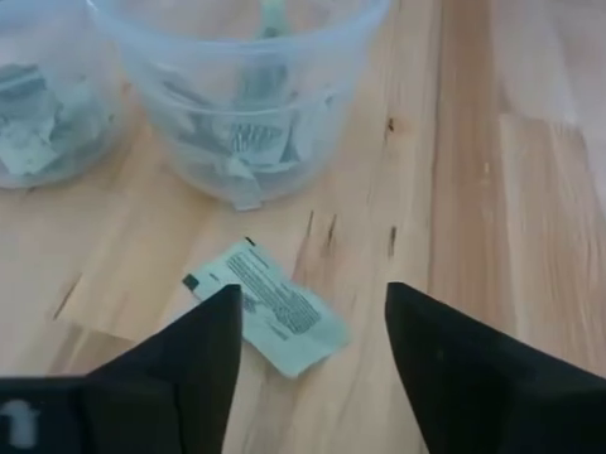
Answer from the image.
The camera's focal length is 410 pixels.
<question>How far in the gripper's pointing direction does the small green-and-white packet at (272, 307) lie beyond the fingertips? Use a full sentence.</question>
<answer>In the pointing direction, the distance still to close between the jaws and the small green-and-white packet at (272, 307) is 4.2 centimeters.</answer>
<question>Are you pointing at the small green-and-white packet at (272, 307) closely enough that the miss is under 1.2 centimeters?</question>
<answer>No</answer>
